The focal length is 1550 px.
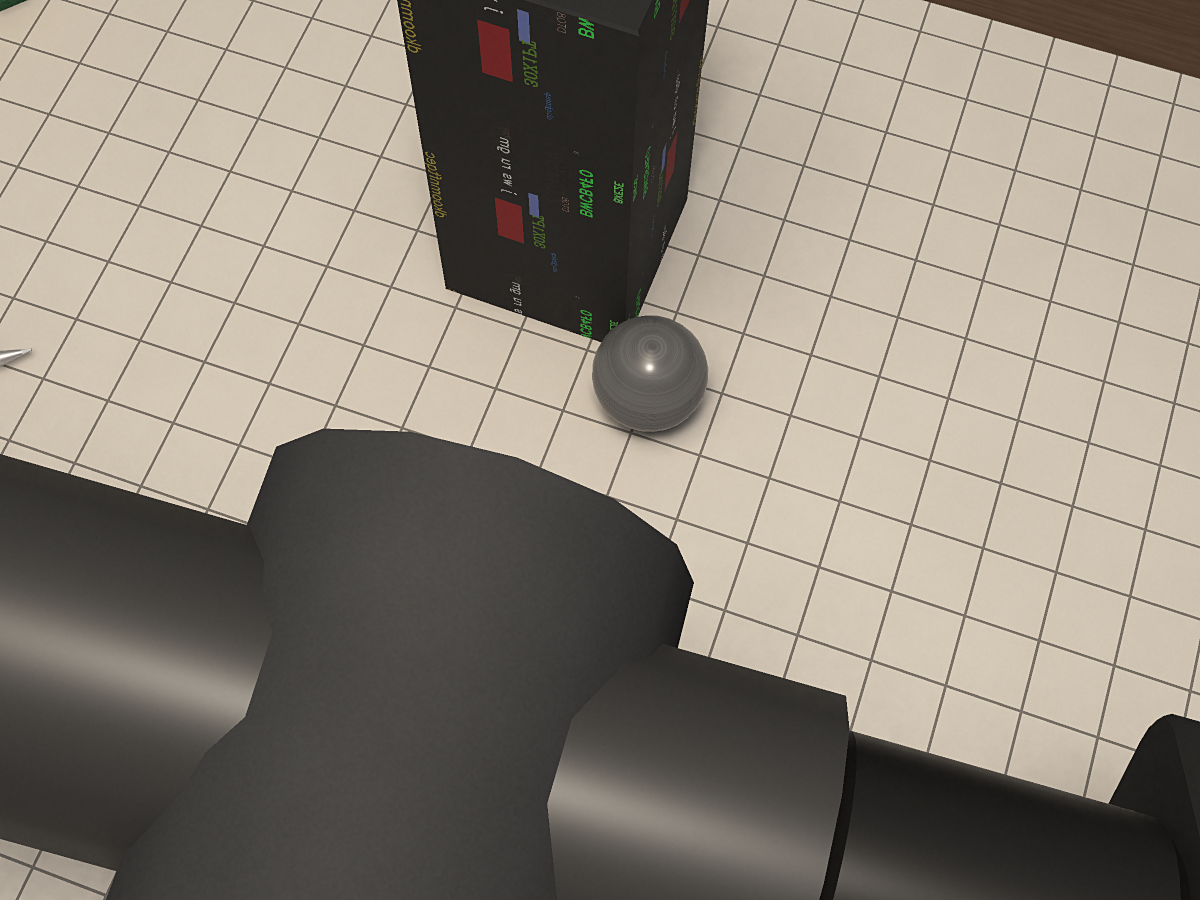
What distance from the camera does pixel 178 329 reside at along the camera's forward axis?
557 millimetres

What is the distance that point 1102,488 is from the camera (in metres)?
0.536

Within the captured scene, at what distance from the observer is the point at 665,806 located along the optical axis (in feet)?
0.789

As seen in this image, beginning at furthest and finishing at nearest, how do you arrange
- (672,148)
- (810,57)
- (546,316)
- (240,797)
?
(810,57) → (546,316) → (672,148) → (240,797)

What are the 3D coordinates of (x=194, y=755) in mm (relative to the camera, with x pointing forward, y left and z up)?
(240, 63, -47)

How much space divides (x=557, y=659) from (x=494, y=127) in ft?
0.815

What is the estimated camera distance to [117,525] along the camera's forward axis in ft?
0.832

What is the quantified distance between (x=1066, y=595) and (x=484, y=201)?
0.234m

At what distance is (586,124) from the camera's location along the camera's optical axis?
0.437 meters

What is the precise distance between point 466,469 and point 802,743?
0.070 metres

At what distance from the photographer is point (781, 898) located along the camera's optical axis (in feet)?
0.780

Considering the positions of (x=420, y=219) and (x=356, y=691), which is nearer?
(x=356, y=691)

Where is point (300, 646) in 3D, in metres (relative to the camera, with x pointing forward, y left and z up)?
(0.241, 0.047, -0.031)

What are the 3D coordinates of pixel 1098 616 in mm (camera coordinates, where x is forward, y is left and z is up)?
(518, -167, -56)

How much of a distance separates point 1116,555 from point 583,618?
33.0 centimetres

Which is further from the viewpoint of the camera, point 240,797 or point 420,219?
point 420,219

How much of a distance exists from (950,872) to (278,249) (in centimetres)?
39.6

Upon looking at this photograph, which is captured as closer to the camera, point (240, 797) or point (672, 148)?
point (240, 797)

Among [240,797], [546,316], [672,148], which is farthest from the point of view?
[546,316]

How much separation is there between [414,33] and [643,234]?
11.2 centimetres

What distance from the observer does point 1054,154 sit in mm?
590

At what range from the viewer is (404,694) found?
9.26 inches

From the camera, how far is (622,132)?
43.4 centimetres
